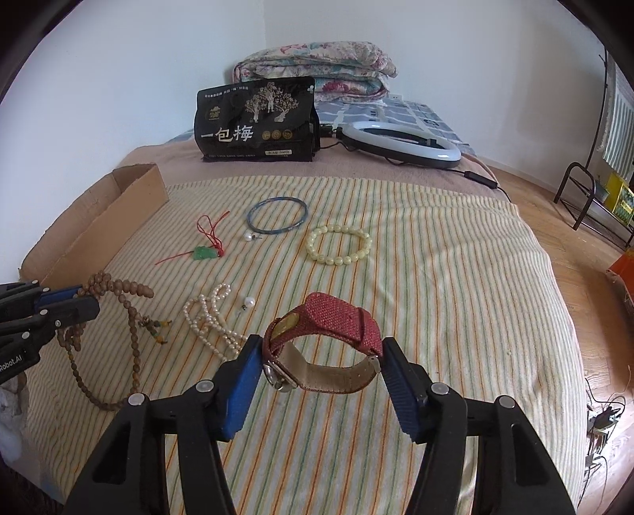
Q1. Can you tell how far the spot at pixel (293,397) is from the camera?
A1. approximately 13.9 cm

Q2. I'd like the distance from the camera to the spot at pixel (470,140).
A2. approximately 127.9 cm

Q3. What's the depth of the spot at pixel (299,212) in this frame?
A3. approximately 27.7 cm

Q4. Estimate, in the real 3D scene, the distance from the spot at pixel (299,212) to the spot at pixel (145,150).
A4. approximately 63.7 cm

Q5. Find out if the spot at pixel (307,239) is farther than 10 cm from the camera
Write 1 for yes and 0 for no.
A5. 1

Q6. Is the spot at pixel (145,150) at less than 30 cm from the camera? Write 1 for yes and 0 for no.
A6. 0

